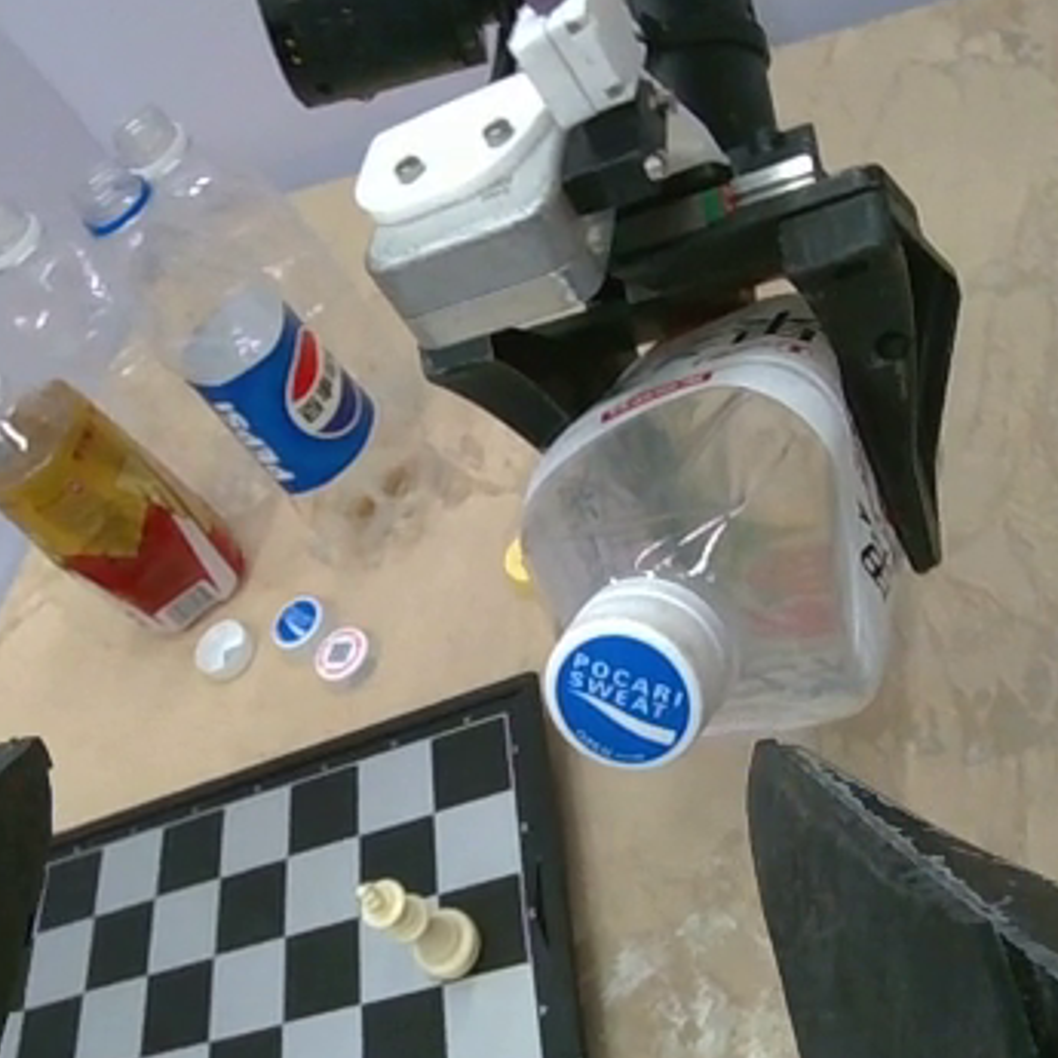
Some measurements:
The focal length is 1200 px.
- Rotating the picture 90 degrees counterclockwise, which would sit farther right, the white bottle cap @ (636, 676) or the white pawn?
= the white pawn
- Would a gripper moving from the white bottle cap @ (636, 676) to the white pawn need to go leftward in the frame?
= yes
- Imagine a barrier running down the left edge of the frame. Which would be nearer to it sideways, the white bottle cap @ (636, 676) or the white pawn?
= the white pawn
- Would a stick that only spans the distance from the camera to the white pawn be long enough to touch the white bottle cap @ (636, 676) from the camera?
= yes
